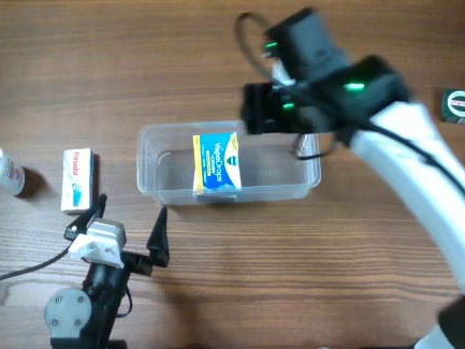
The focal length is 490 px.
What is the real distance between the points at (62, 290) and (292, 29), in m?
0.406
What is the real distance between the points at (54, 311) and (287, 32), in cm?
42.1
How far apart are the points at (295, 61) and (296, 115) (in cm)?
7.8
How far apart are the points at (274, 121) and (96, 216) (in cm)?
32.0
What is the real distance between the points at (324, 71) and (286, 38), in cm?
5.5
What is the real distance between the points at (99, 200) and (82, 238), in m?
0.072
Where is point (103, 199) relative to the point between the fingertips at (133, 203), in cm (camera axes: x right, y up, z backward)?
-4.8, 0.6, -0.6
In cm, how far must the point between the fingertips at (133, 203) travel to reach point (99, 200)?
5.1
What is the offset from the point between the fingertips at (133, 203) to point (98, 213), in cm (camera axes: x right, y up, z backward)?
-5.5, -1.5, -0.2
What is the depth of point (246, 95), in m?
0.631
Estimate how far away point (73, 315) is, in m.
0.586
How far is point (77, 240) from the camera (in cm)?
69.0
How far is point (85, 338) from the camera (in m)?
0.595
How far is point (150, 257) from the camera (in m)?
0.700
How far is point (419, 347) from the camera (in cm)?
66.8
